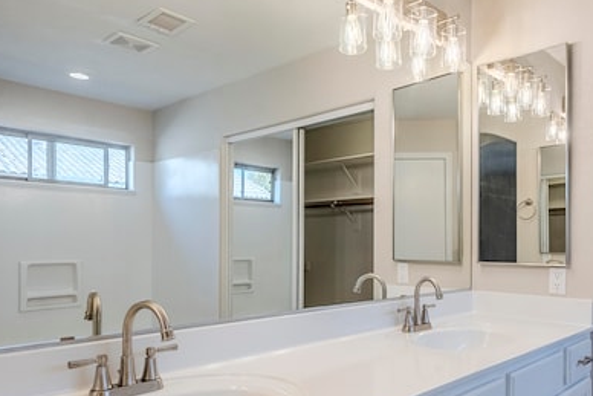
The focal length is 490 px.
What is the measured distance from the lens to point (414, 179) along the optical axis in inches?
83.5

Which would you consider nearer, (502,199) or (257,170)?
(257,170)

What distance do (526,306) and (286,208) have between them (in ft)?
3.72

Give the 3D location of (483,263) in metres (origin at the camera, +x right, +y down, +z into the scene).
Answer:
(0.88, 0.31, 2.15)

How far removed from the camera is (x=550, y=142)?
1942 mm

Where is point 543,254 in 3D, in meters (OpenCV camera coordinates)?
(1.05, 0.24, 1.92)

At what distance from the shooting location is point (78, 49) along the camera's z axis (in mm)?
1266

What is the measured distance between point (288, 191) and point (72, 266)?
72 centimetres

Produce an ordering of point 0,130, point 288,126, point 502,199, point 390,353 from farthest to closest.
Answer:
point 502,199 → point 288,126 → point 390,353 → point 0,130

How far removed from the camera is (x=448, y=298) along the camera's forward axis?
203cm

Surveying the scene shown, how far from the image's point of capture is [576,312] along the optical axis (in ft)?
5.81

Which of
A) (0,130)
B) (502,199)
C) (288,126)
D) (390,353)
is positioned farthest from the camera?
(502,199)

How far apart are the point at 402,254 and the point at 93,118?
1275 mm

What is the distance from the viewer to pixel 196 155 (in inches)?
57.7

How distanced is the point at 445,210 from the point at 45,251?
1598 millimetres

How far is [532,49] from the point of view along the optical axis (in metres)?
2.05

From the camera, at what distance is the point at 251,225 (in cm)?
160

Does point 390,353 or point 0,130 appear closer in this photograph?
point 0,130

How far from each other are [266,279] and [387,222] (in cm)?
67

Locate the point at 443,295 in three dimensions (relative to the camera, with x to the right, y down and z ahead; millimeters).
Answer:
(645, 427, 2020)

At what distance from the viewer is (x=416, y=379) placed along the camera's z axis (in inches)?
43.0

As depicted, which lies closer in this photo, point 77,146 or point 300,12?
point 77,146

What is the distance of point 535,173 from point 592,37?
571 mm
